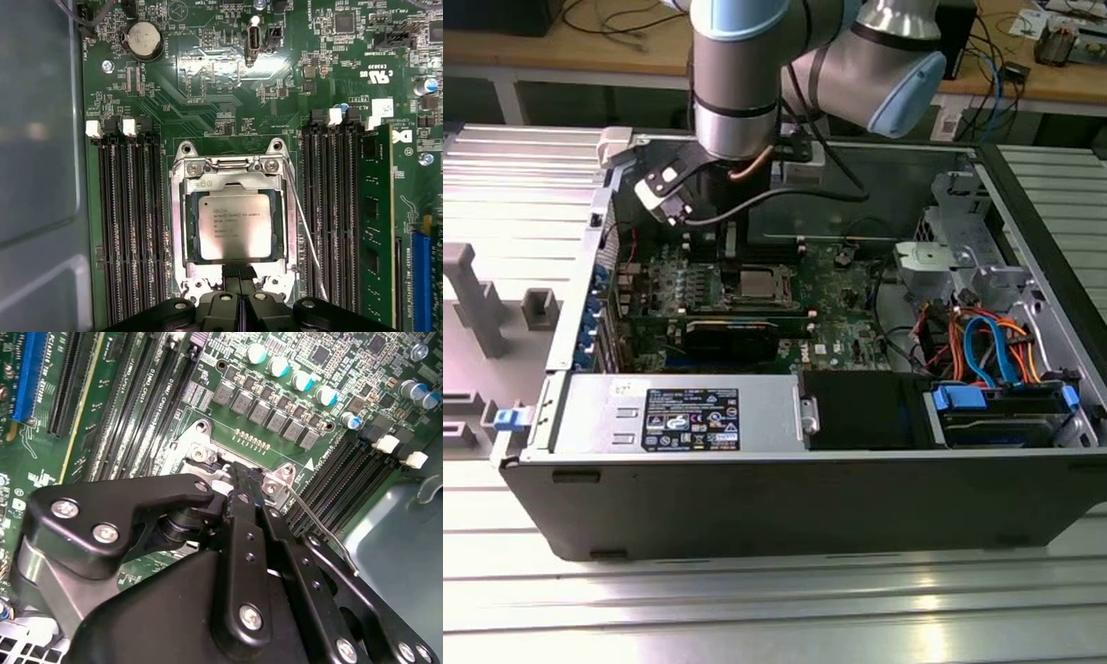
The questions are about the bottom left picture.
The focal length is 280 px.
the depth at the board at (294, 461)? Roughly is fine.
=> The depth is 16 cm.
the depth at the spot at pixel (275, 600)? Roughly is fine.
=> The depth is 8 cm.
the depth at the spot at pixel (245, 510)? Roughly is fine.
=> The depth is 11 cm.
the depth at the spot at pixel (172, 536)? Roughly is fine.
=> The depth is 11 cm.
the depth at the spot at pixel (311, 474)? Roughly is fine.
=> The depth is 17 cm.
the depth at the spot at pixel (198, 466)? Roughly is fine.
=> The depth is 16 cm.
